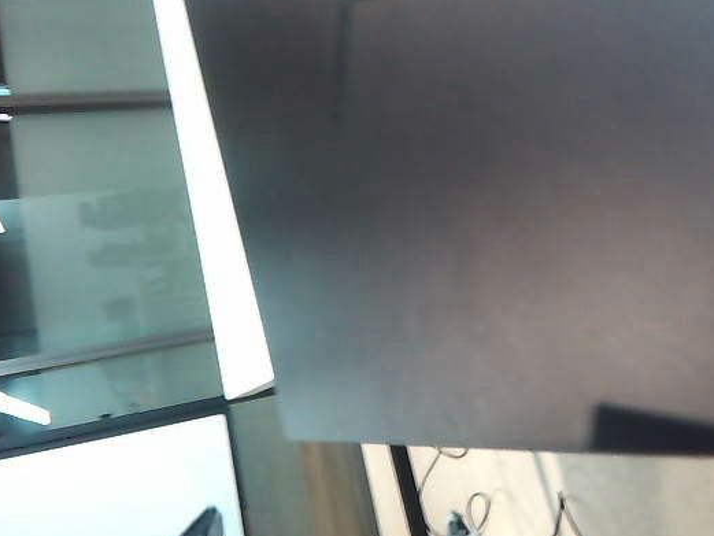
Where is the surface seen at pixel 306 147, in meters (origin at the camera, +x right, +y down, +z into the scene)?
(-0.014, -0.033, 0.171)

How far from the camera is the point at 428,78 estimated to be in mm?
102

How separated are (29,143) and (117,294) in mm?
590

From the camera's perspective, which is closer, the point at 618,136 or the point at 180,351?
the point at 618,136

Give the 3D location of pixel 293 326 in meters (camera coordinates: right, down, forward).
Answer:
(-0.022, 0.021, 0.218)

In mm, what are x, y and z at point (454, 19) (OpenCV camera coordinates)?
(14, -37, 92)

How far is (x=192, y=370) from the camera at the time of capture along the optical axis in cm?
219.8

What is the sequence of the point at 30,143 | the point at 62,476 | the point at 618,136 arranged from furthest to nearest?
the point at 30,143, the point at 62,476, the point at 618,136

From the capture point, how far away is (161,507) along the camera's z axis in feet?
3.539

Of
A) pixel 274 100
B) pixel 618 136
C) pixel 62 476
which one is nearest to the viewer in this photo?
pixel 618 136

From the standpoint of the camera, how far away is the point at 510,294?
93 mm

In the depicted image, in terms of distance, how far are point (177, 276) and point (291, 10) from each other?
7.155 ft

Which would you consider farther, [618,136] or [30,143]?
[30,143]

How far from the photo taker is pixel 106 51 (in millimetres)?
2324

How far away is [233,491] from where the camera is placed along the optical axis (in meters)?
1.116

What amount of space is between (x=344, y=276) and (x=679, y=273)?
0.341 ft

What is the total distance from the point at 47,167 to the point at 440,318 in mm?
2356

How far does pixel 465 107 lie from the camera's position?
0.307ft

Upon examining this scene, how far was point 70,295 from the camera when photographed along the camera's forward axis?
213.8cm

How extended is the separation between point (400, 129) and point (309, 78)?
2.05 inches

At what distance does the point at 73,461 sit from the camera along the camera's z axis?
1059mm

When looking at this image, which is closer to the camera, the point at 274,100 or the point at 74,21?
the point at 274,100

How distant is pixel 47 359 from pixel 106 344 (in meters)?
0.178
